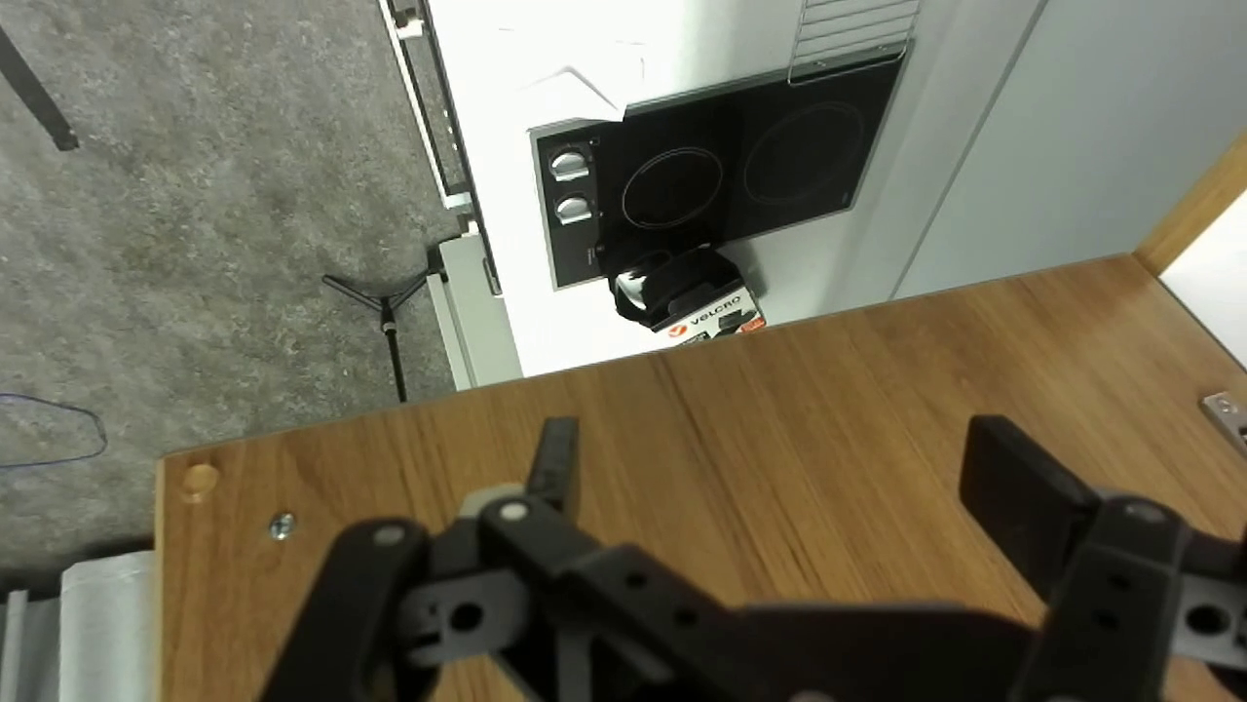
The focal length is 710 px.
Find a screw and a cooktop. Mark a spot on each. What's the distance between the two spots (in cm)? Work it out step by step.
Screw: at (283, 523), depth ≈ 23.4 cm
Cooktop: at (729, 162), depth ≈ 94.0 cm
Offset across the image ≈ 39.3 cm
Depth offset = 94.0 − 23.4 = 70.6 cm
Total distance = √(offset across the image² + depth offset²) = √(39.3² + 70.6²) = 80.8 cm
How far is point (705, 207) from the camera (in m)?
0.988
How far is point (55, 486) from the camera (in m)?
2.172
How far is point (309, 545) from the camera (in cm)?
23.1
